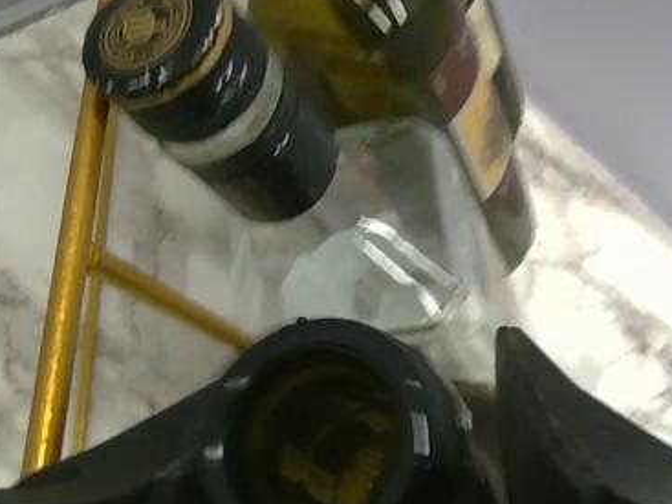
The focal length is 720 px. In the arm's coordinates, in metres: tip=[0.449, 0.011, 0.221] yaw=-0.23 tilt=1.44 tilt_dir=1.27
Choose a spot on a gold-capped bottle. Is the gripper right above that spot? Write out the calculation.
Gold-capped bottle: pixel (209, 98)
Going straight down, the gripper lands at: (402, 343)
Error right in the picture ≈ -0.049 m
Error up in the picture ≈ 0.026 m
Picture right, in the arm's axes = (cos(yaw), sin(yaw)) = (cos(-0.23), sin(-0.23)) = (0.974, -0.228)
Picture up, in the arm's axes = (-sin(yaw), cos(yaw)) = (0.228, 0.974)
Move = error right · picture right + error up · picture up = -0.049 · (0.974, -0.228) + 0.026 · (0.228, 0.974) = (-0.042, 0.036) m
Target = tip + move = (0.449, 0.011) + (-0.042, 0.036) = (0.407, 0.047) m
Length of the move = √((-0.042)² + 0.036²) = 0.055 m
Lined up (within 0.02 m)? 0.055 ≥ 0.02, so no
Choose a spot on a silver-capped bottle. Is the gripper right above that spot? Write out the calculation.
Silver-capped bottle: pixel (356, 6)
Going straight down, the gripper lands at: (402, 343)
Error right in the picture ≈ -0.010 m
Error up in the picture ≈ 0.117 m
Picture right, in the arm's axes = (cos(yaw), sin(yaw)) = (cos(-0.23), sin(-0.23)) = (0.974, -0.228)
Picture up, in the arm's axes = (-sin(yaw), cos(yaw)) = (0.228, 0.974)
Move = error right · picture right + error up · picture up = -0.010 · (0.974, -0.228) + 0.117 · (0.228, 0.974) = (0.017, 0.116) m
Target = tip + move = (0.449, 0.011) + (0.017, 0.116) = (0.466, 0.127) m
Length of the move = √(0.017² + 0.116²) = 0.117 m
Lined up (within 0.02 m)? 0.117 ≥ 0.02, so no
